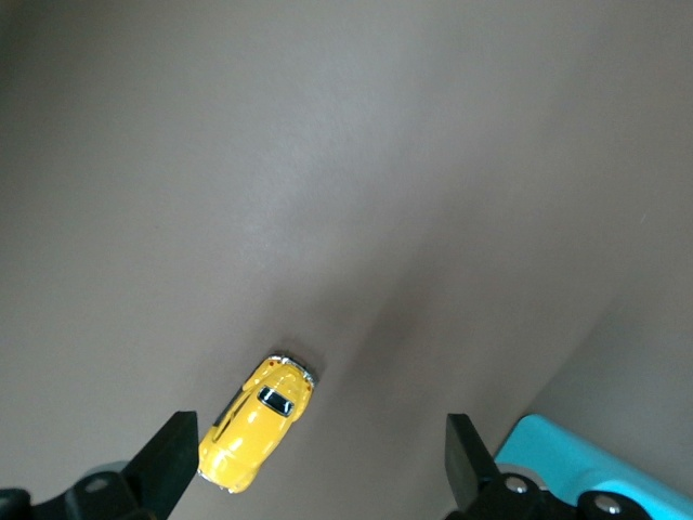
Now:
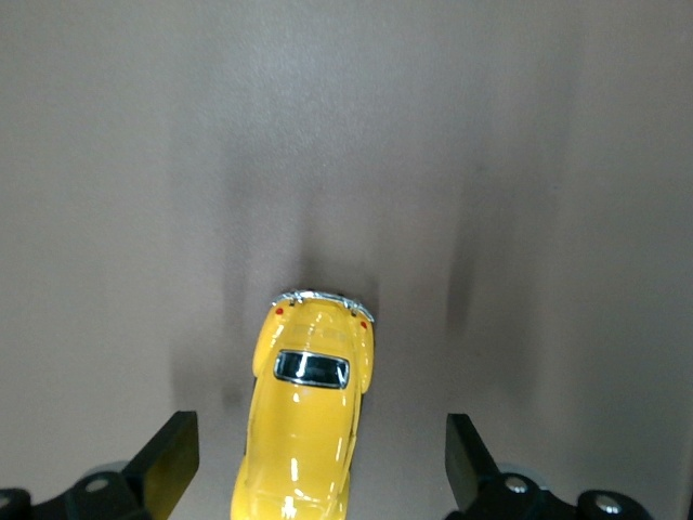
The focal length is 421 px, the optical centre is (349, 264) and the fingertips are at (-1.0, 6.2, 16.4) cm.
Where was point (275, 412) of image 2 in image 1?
[250, 413]
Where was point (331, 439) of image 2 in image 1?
[271, 438]
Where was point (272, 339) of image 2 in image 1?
[261, 376]
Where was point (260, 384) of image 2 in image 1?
[246, 396]
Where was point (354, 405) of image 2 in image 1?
[286, 427]
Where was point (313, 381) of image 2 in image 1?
[274, 407]
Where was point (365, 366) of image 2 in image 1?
[300, 409]
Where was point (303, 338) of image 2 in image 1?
[276, 382]
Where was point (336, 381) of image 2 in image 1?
[283, 411]
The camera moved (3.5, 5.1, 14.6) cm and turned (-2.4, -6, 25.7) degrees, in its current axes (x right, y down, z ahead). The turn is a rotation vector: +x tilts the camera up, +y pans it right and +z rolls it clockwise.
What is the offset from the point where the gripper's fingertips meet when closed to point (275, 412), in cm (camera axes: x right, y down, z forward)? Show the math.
In image 1: (250, 413)
Lens distortion: small
Without the rotation = (250, 413) rotated by (2.4, 6, -25.7) degrees = (363, 410)
Shift in x = 363 - 275 = 88 px
Pixels from centre = 363 - 349 = 14 px
Depth = (focal length * move right - pixels from centre * move ahead) / shift = (421 * 3.5 - 14 * 14.6) / 88 = (1473.5 - 204.4) / 88 = 1269.1 / 88 = 14.4 cm
Right of the camera = (x - centre x) * depth / focal length = (275 - 349) * 14.4 / 421 = -2.5 cm
Down from the camera = (y - centre y) * depth / focal length = (412 - 264) * 14.4 / 421 = 5.1 cm
Offset = (right, down, depth) - fingertips = (-2.5, 5.1, 14.4) - (-1.0, 6.2, 16.4) = (-1.5, -1.1, -2.0) cm
Is that point where the fingertips would close? maybe
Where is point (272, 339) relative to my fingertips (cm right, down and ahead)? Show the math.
In image 1: (261, 376)
Lens distortion: small
Without the rotation = (261, 376) rotated by (2.4, 6, -25.7) degrees = (357, 374)
Shift in x = 357 - 272 = 85 px
Pixels from centre = 357 - 349 = 8 px
Depth = (focal length * move right - pixels from centre * move ahead) / shift = (421 * 3.5 - 8 * 14.6) / 85 = (1473.5 - 116.8) / 85 = 1356.7 / 85 = 16.0 cm
Right of the camera = (x - centre x) * depth / focal length = (272 - 349) * 16.0 / 421 = -2.9 cm
Down from the camera = (y - centre y) * depth / focal length = (339 - 264) * 16.0 / 421 = 2.9 cm
Offset = (right, down, depth) - fingertips = (-2.9, 2.9, 16.0) - (-1.0, 6.2, 16.4) = (-1.9, -3.3, -0.4) cm
Is that point where the fingertips would close? no
